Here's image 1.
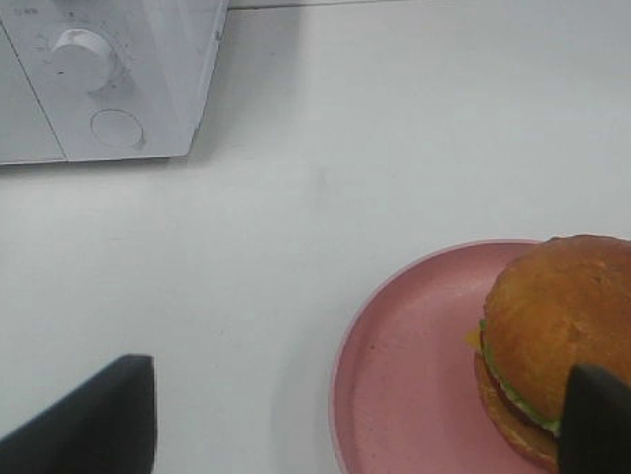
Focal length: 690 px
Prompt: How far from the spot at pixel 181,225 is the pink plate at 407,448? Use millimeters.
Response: The straight-line distance between the pink plate at 407,448 and the spot at pixel 181,225 is 233 millimetres.

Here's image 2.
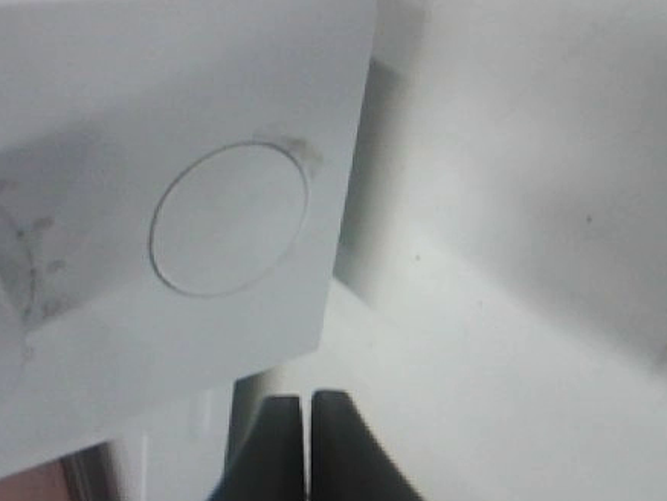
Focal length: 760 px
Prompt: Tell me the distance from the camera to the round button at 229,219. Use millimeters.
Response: The depth of the round button at 229,219 is 146 millimetres.

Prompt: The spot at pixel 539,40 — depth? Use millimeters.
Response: In this image, the depth of the spot at pixel 539,40 is roughly 137 millimetres.

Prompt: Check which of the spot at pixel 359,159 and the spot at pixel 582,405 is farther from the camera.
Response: Of the spot at pixel 359,159 and the spot at pixel 582,405, the more distant from the viewpoint is the spot at pixel 359,159.

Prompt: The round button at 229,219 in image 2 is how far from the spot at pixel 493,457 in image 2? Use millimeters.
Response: The vector from the spot at pixel 493,457 in image 2 to the round button at 229,219 in image 2 has a length of 75 millimetres.

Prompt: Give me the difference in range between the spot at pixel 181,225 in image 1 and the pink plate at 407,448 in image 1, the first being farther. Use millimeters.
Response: The depth of the spot at pixel 181,225 in image 1 exceeds that of the pink plate at 407,448 in image 1 by 139 millimetres.

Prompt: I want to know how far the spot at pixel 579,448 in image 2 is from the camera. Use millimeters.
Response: Measured from the camera, the spot at pixel 579,448 in image 2 is 144 millimetres away.

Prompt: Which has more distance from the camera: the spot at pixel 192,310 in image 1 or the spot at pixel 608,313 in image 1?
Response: Of the spot at pixel 608,313 in image 1 and the spot at pixel 192,310 in image 1, the camera is farther from the spot at pixel 192,310 in image 1.

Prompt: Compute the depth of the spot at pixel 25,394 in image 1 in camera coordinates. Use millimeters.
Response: Looking through the camera, the spot at pixel 25,394 in image 1 is about 424 millimetres away.

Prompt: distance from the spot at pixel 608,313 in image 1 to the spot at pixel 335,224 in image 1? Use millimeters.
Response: The distance of the spot at pixel 608,313 in image 1 from the spot at pixel 335,224 in image 1 is about 229 millimetres.

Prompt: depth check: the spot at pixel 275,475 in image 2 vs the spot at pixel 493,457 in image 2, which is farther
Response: In terms of distance to the camera, between the spot at pixel 275,475 in image 2 and the spot at pixel 493,457 in image 2 the larger belongs to the spot at pixel 493,457 in image 2.

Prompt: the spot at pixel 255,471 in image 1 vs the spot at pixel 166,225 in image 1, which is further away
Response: Between the spot at pixel 255,471 in image 1 and the spot at pixel 166,225 in image 1, the more distant from the lens is the spot at pixel 166,225 in image 1.

